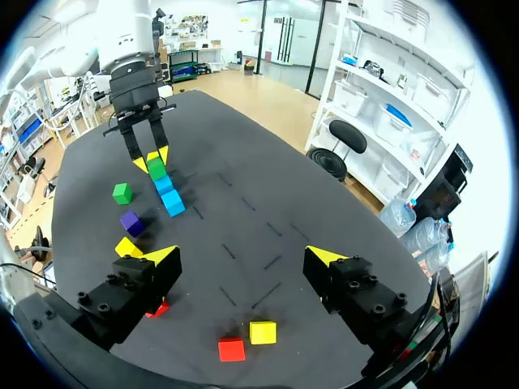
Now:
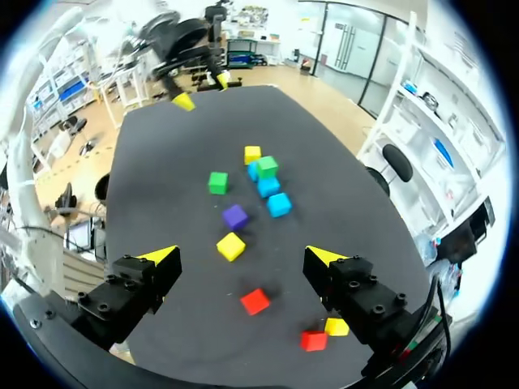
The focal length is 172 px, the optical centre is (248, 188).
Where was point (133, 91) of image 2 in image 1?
[84, 123]
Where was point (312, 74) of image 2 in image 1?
[257, 72]
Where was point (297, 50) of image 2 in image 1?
[239, 52]
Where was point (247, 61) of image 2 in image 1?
[191, 72]
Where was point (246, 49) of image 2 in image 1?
[189, 60]
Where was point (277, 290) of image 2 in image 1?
[178, 291]
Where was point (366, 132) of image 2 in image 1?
[314, 116]
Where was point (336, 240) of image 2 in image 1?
[247, 229]
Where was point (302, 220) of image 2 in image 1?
[202, 213]
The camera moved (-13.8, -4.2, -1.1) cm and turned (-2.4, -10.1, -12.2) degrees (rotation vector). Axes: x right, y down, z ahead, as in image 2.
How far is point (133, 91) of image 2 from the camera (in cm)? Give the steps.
Match in image 1: (84, 123)
Lens distortion: too large to triangulate
Depth by eye ≈ 217.6 cm
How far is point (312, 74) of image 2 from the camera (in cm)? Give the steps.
Match in image 1: (257, 72)
Lens distortion: too large to triangulate
Depth by eye ≈ 337.6 cm
